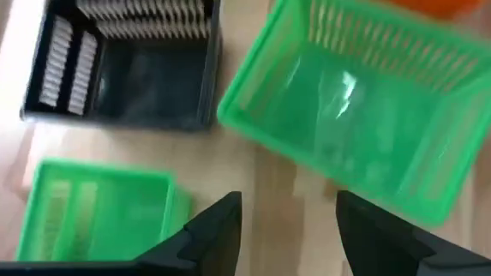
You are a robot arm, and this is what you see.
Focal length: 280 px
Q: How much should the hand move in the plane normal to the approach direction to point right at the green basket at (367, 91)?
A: 7.3 cm right, 2.8 cm up.
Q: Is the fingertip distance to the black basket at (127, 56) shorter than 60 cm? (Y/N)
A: Y.
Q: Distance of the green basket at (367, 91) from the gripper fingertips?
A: 16.0 cm.
